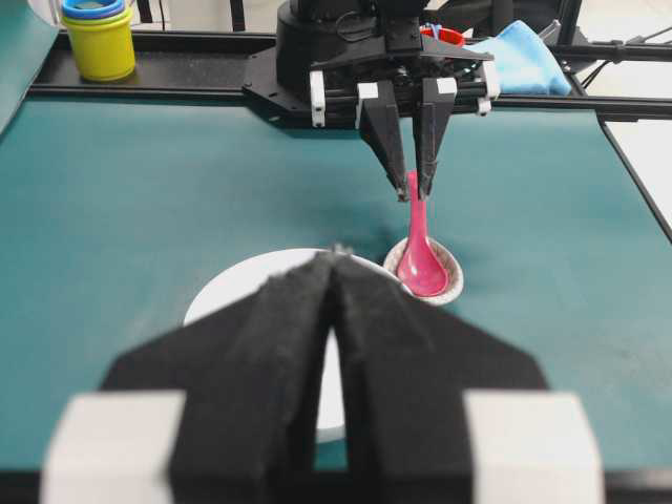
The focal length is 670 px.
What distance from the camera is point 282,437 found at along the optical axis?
0.066m

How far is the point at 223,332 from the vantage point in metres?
0.079

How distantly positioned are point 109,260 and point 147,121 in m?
0.226

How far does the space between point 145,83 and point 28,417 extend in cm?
46.1

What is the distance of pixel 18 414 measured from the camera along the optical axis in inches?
16.64

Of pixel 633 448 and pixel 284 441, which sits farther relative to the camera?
pixel 633 448

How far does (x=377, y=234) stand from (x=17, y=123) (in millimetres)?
405

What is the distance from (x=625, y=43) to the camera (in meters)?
0.912

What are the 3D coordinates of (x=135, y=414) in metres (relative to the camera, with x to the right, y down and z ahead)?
(-0.018, 0.016, 0.063)

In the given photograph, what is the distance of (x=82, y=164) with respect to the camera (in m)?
0.642

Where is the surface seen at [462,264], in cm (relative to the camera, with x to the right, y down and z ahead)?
(11.3, 1.3, 54.7)

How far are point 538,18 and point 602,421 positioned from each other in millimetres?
1410

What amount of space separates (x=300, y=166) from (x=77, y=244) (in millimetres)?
221

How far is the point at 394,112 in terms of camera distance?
1.521ft

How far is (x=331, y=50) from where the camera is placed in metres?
0.685

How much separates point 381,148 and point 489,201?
0.192 meters

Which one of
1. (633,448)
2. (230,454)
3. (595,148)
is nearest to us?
(230,454)

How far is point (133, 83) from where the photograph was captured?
770mm

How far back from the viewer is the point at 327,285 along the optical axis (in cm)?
10.5

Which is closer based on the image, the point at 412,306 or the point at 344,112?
the point at 412,306

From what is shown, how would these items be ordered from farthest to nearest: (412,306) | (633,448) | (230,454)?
(633,448), (412,306), (230,454)

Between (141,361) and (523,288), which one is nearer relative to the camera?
(141,361)

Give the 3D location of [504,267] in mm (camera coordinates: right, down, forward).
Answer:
(147, 16, 545)
